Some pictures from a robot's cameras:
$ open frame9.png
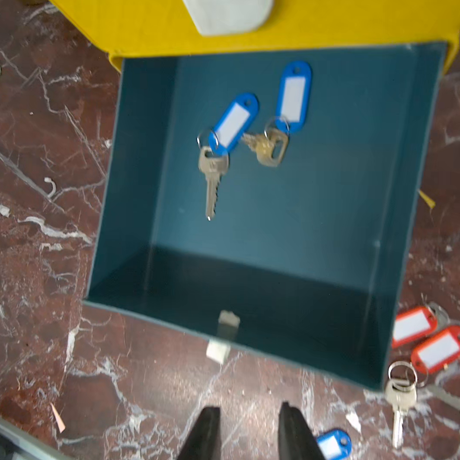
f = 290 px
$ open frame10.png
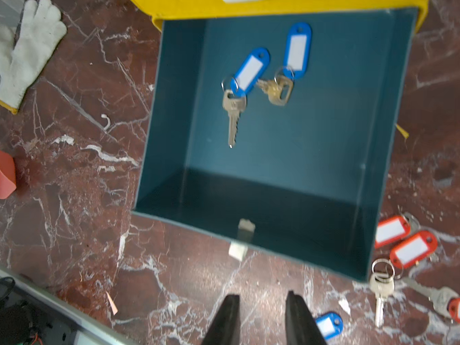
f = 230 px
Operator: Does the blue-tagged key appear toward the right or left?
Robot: Right
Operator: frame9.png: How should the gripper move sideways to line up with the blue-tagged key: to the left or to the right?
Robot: Right
